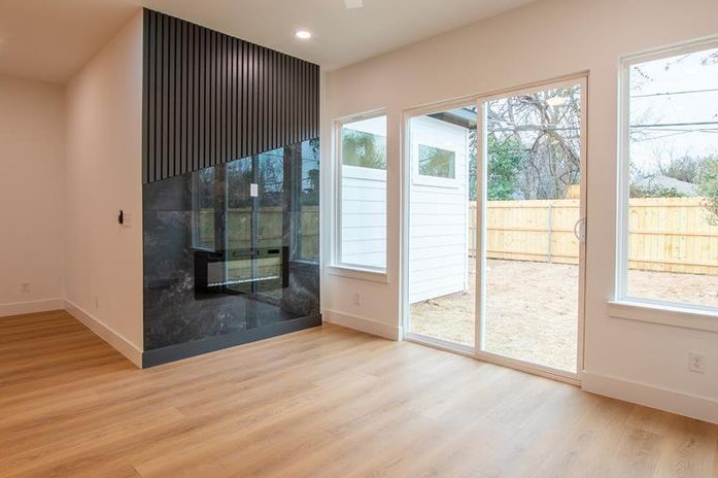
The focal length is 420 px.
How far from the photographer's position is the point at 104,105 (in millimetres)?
4127

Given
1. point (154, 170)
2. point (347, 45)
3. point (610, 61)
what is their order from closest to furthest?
point (610, 61)
point (154, 170)
point (347, 45)

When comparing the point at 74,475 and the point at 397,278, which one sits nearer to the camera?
the point at 74,475

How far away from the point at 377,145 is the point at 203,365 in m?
2.73

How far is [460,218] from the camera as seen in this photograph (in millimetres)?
4345

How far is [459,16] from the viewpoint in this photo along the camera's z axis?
3464 millimetres

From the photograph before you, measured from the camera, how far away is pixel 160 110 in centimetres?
346

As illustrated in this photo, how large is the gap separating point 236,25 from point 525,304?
3.51 m

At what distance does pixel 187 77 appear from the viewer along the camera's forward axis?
361 cm

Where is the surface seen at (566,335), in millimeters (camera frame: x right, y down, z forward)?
(1639, 753, 3394)

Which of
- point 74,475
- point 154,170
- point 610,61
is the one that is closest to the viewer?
point 74,475

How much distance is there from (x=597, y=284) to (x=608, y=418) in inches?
34.4

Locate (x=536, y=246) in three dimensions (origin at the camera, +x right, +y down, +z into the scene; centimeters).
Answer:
(145, 5, 348)

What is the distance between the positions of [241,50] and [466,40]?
6.95 feet

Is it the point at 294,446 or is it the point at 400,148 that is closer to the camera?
the point at 294,446

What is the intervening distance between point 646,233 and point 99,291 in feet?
16.2

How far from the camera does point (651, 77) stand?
9.38 ft

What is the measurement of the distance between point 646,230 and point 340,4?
9.31 ft

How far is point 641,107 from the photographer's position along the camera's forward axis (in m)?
2.91

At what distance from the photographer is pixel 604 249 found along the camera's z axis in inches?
118

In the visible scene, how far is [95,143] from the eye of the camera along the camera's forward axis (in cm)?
438

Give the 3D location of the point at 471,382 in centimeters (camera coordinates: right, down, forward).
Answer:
(85, 108, 326)
